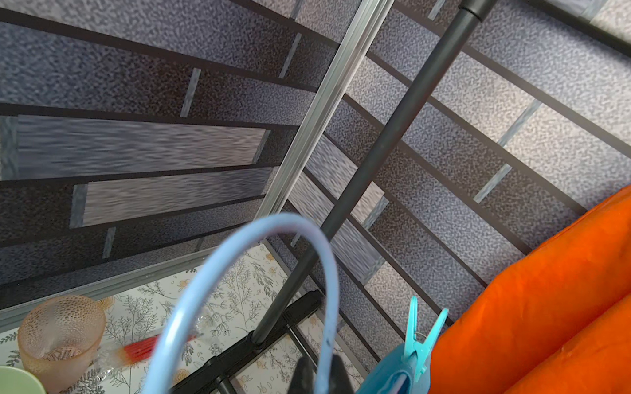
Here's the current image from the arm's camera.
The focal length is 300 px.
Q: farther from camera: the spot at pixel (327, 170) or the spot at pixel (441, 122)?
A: The spot at pixel (327, 170)
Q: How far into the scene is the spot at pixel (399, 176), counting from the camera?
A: Around 55.5 cm
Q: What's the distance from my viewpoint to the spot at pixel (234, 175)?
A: Around 59.6 cm
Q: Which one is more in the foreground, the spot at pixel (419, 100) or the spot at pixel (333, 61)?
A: The spot at pixel (419, 100)
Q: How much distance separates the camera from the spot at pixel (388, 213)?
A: Around 57.6 cm
